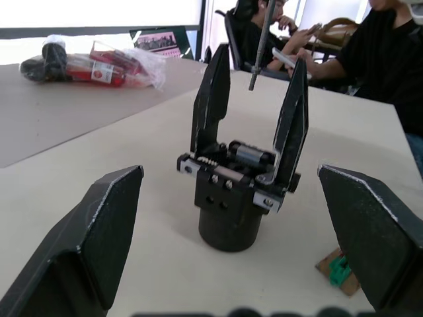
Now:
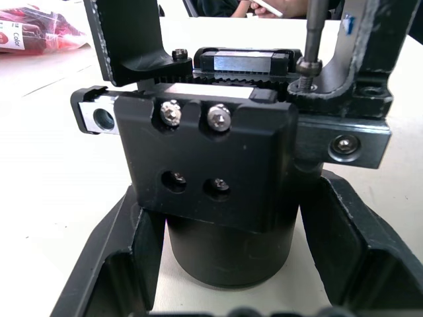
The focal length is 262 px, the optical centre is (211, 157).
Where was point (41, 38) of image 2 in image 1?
[123, 77]
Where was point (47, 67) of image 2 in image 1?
[124, 100]
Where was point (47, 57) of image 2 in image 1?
[124, 91]
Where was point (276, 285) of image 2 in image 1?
[244, 255]
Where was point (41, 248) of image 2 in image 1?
hidden
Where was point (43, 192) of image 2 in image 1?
hidden
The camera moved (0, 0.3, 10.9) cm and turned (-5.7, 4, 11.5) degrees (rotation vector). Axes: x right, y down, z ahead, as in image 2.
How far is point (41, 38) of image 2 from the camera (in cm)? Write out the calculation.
In image 1: (123, 77)
Lens distortion: small
Without the rotation = (123, 77) rotated by (5.7, -4, -11.5) degrees = (81, 67)
Parallax in x = 81 - 41 = 40 px
Pixels from centre = 81 - 211 = -130 px
Depth = (focal length × move right - pixels from centre × move ahead) / parallax = (262 × 0 - (-130) × 10.9) / 40 = (0 - (-1417)) / 40 = 1417 / 40 = 35.4 cm
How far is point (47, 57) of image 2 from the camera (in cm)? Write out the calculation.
In image 1: (124, 91)
Lens distortion: small
Without the rotation = (124, 91) rotated by (5.7, -4, -11.5) degrees = (86, 82)
Parallax in x = 86 - 47 = 39 px
Pixels from centre = 86 - 211 = -125 px
Depth = (focal length × move right - pixels from centre × move ahead) / parallax = (262 × 0 - (-125) × 10.9) / 39 = (0 - (-1362.5)) / 39 = 1362.5 / 39 = 34.9 cm
